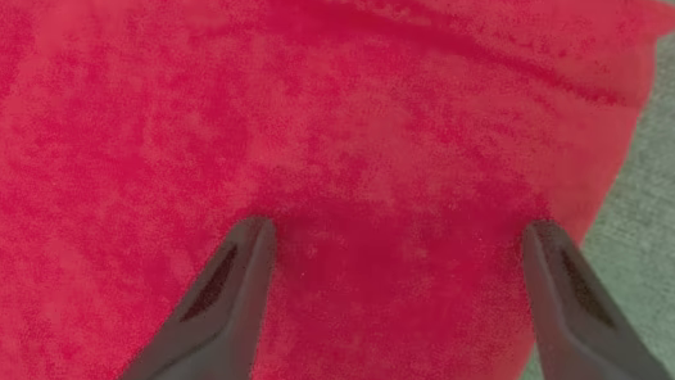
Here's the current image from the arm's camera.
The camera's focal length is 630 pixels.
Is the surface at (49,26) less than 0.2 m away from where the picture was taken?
Yep.
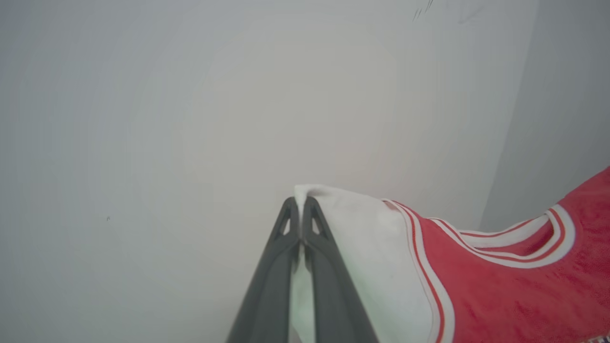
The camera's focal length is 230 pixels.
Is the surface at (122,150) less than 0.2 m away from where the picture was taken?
Nope.
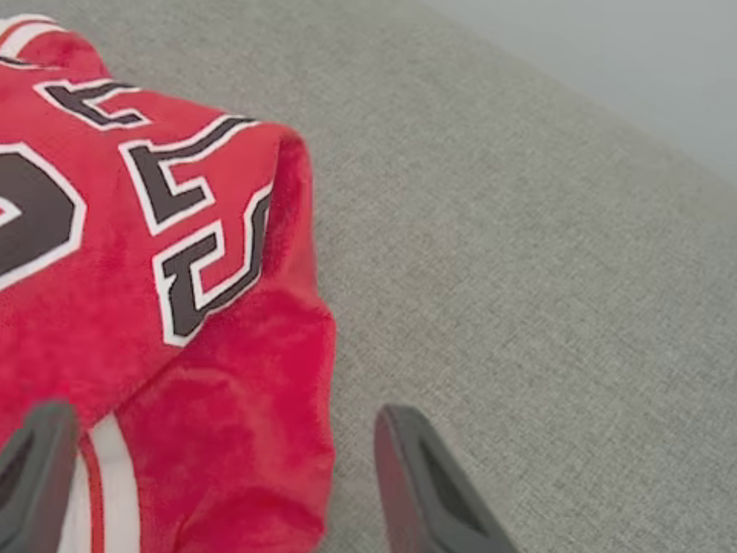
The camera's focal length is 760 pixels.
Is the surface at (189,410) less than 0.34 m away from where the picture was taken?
Yep.
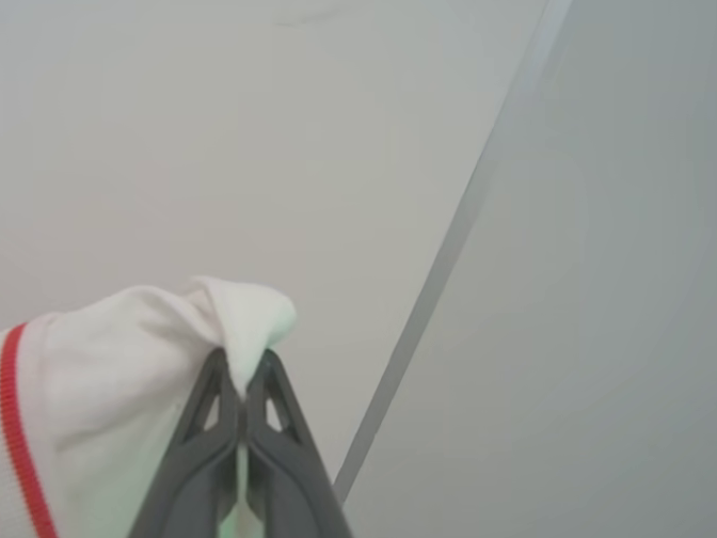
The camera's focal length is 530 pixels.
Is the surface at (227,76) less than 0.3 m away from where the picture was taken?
Nope.
